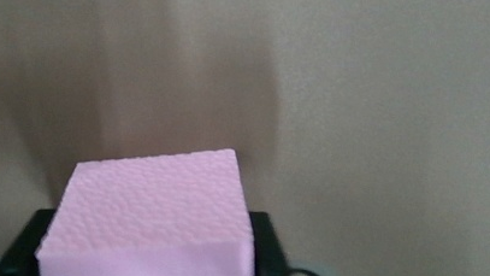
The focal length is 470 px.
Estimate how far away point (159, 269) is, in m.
0.123
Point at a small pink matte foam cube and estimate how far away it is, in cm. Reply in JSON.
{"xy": [146, 254], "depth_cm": 12.2}
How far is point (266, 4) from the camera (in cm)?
16.4
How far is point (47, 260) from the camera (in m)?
0.121
